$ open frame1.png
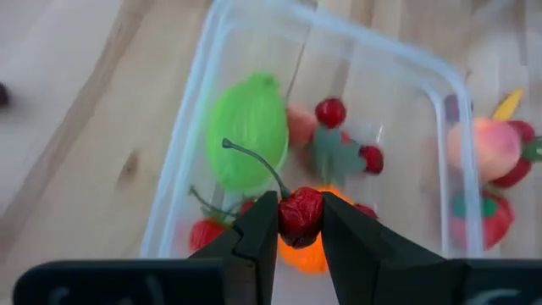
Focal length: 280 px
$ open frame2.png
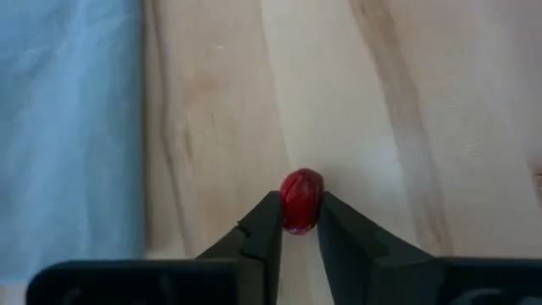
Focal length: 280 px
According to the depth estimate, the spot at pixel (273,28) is 13.1 centimeters from the camera.
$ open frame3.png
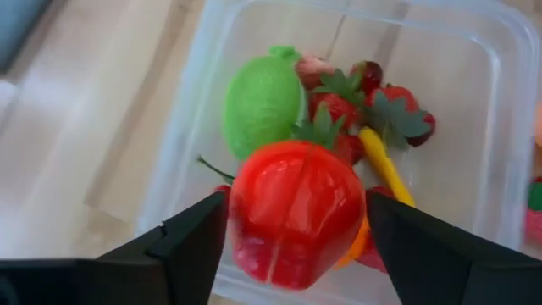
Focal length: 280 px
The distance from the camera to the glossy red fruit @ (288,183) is 9.7 centimeters.
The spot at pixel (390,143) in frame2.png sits 11.3 centimeters from the camera.
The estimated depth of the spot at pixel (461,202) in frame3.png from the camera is 18.9 centimeters.
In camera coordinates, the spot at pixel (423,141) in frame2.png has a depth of 11.1 centimeters.
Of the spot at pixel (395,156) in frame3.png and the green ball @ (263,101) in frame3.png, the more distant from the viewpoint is the spot at pixel (395,156) in frame3.png.
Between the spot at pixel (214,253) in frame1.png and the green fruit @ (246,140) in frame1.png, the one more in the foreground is the spot at pixel (214,253) in frame1.png.
